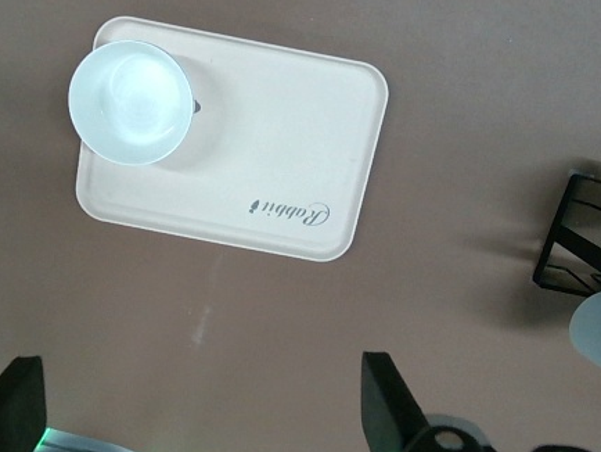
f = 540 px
Input: Could you tell me the side and height adjustment to line the gripper up with the tray near [267, 172]? Report lengths in inches. Leave out the unit. Count right and up as positive.
Output: 1.6, 0.5
Input: Given the gripper's current pointing direction, how far ahead of the fingertips is the tray near [267, 172]? Report lengths in inches. Leave out the unit.
Output: 16.4
